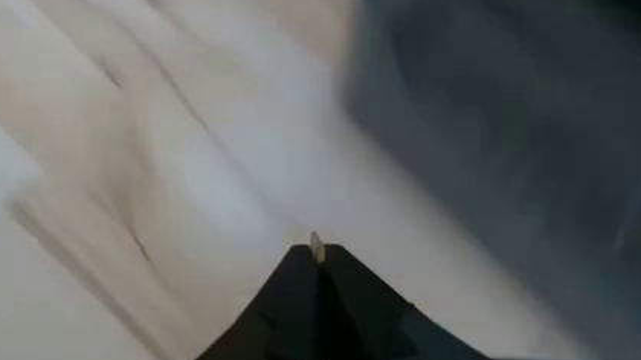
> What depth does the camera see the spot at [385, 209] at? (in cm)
19.7 cm
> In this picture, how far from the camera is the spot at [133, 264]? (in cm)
17.9 cm
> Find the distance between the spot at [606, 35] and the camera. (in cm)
22.5 cm
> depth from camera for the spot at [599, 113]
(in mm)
217 mm
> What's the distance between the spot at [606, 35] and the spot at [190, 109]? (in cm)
18.0 cm
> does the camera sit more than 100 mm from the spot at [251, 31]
yes
